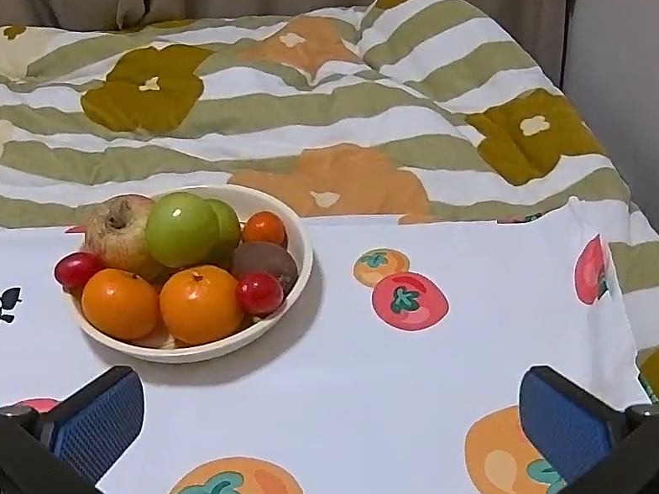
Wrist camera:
To slide the green apple located at [183, 222] toward the centre of the photo, which side of it should you push on, right or left? Return JSON. -> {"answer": "left"}
Pushing it toward the image centre, which direction does the green apple located at [183, 222] go: right or left? Return JSON. -> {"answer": "right"}
